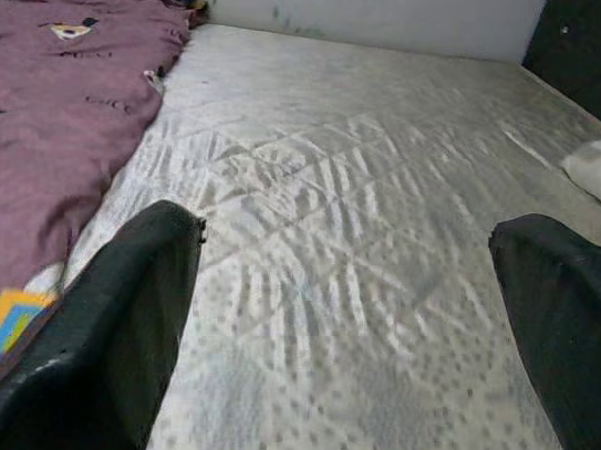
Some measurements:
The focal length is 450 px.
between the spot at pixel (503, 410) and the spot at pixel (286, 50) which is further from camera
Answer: the spot at pixel (286, 50)
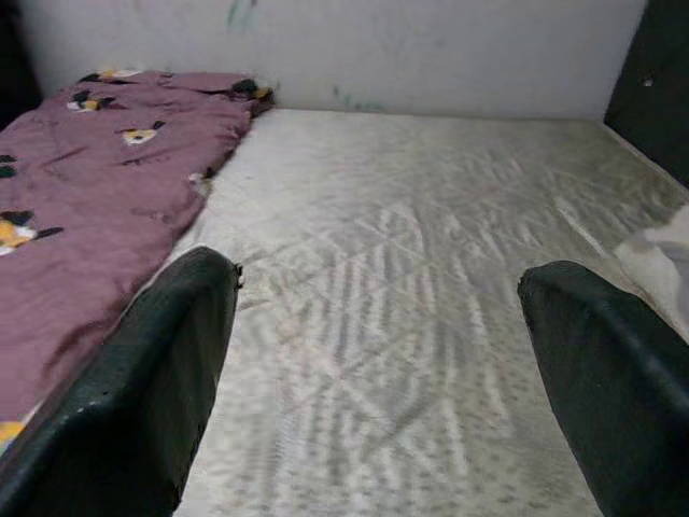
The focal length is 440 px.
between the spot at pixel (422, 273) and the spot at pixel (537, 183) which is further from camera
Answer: the spot at pixel (537, 183)
